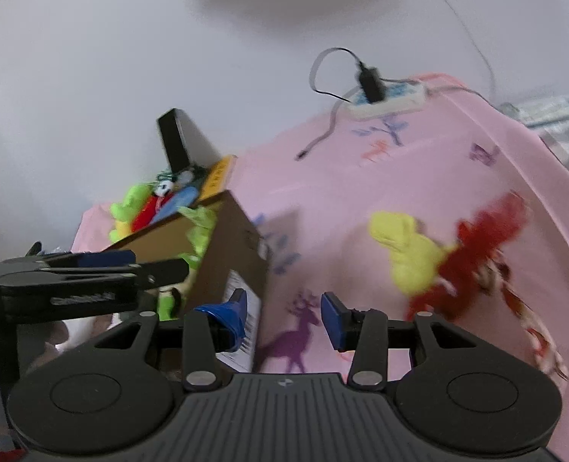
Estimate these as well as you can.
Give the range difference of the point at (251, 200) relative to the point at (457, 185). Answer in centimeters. Approximately 21.4 cm.
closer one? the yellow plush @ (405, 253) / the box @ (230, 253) The yellow plush.
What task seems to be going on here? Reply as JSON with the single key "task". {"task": "moving soft toys between the table and a cardboard box"}
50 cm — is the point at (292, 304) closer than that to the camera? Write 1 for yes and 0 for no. 1
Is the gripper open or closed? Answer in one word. Open
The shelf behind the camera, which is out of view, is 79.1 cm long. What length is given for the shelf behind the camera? The shelf is given as 79.1 cm long.
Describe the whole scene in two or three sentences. A black gripper is held over a surface covered with a pink patterned cloth. On the left is an open brown cardboard box holding colorful items, and on the right a yellow-green soft item and a red one lie on the cloth. A black cable and plug sit toward the back, near a pale wall.
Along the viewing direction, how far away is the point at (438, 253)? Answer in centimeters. Approximately 22.0 cm.
